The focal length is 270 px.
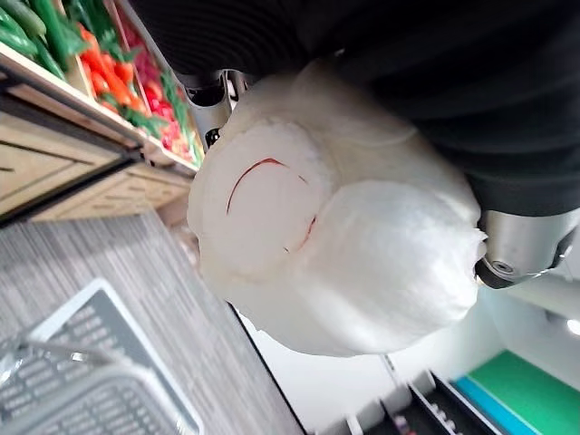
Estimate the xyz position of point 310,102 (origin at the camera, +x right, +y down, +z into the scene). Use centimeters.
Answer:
(0.3, -3.4, 7.5)

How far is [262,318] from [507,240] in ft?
0.28

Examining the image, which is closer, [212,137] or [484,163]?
[484,163]

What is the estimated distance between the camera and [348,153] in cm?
7.4

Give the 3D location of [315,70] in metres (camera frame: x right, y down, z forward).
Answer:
(0.005, -0.042, 0.073)

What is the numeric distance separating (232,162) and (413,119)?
51 millimetres

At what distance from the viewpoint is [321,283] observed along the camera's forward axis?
0.08m

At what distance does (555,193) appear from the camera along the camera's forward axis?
0.07 meters

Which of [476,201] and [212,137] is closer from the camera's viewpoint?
[476,201]

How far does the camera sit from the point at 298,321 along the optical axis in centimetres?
8.3

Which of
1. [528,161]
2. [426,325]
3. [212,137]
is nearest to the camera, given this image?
[528,161]

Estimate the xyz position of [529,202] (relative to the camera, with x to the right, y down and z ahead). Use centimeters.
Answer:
(6.3, -0.6, 7.5)

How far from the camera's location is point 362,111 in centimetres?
7.0

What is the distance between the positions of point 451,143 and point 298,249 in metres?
0.05

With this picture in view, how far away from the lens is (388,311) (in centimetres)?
7.8

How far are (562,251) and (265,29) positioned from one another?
11.2cm

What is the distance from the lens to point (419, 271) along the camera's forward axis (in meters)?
0.07

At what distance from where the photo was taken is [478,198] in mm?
80

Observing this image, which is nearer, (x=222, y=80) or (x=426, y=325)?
(x=426, y=325)

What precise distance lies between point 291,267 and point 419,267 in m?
0.04

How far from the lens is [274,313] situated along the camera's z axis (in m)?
0.09

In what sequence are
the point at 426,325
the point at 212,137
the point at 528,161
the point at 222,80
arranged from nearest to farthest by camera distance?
the point at 528,161 < the point at 426,325 < the point at 222,80 < the point at 212,137
